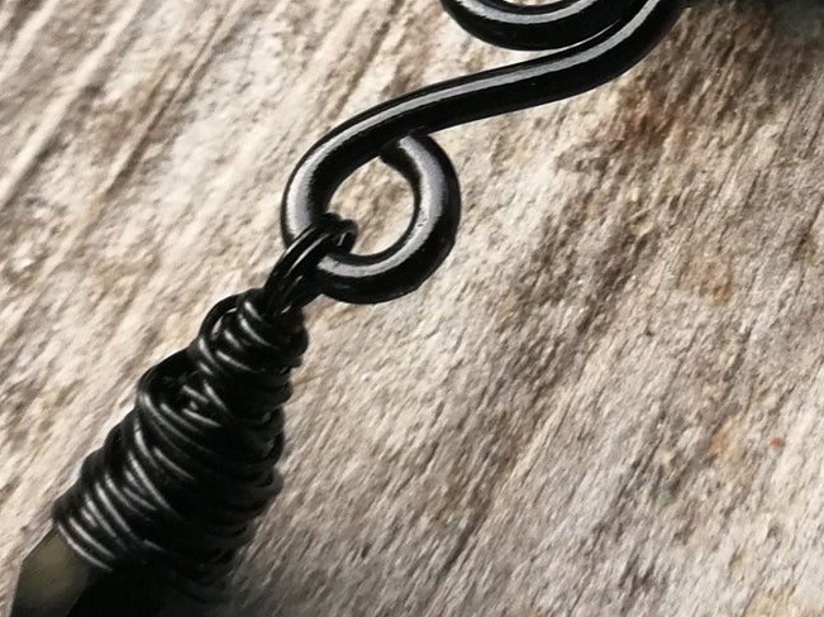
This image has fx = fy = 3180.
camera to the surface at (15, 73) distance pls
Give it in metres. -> approximately 0.151 metres
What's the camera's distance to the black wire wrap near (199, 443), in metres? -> approximately 0.133 metres
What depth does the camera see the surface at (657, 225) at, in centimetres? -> approximately 14.6 centimetres
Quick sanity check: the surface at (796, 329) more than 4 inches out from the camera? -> yes
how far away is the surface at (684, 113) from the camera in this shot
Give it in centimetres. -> approximately 14.9 centimetres
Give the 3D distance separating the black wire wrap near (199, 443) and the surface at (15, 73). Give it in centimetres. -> approximately 2.6 centimetres
